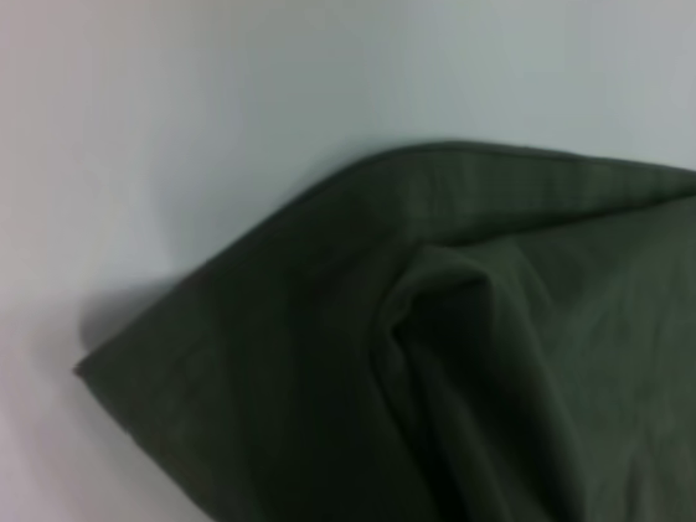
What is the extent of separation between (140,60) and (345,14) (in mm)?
65

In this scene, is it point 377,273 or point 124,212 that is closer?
point 124,212

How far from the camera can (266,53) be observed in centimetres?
19.3

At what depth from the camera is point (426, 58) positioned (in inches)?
9.10

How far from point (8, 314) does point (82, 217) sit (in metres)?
0.025

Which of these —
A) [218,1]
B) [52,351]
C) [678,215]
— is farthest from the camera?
[678,215]

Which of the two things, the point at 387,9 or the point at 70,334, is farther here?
the point at 387,9

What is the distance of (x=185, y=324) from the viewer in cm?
17.4

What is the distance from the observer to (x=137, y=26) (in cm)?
17.0

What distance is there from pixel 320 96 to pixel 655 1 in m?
0.198

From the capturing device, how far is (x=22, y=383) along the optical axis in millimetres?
151

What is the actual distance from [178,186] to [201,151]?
11 mm

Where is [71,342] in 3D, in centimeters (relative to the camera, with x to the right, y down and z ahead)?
(-5.7, 1.7, 15.8)

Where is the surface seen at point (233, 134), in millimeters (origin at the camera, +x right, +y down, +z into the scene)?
(-28, -31, 186)

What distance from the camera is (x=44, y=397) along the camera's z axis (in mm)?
154

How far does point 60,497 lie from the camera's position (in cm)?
15.5

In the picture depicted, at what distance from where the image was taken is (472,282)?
215 mm

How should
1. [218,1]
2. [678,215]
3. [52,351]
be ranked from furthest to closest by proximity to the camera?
1. [678,215]
2. [218,1]
3. [52,351]

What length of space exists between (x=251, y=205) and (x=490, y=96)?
0.338ft

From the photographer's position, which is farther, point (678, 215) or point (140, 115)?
point (678, 215)

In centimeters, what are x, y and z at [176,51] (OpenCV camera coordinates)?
(-3.9, -4.8, 17.7)

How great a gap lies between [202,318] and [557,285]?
129 mm

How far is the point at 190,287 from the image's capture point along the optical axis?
17.5 centimetres
